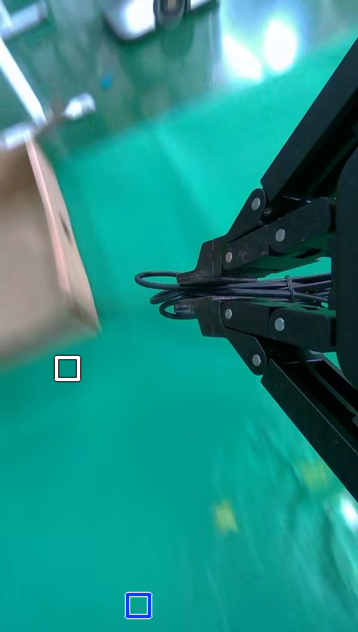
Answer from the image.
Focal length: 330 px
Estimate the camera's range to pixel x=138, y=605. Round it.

7 inches

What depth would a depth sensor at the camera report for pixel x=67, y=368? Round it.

10 inches

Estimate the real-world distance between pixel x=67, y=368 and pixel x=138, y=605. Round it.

6 inches

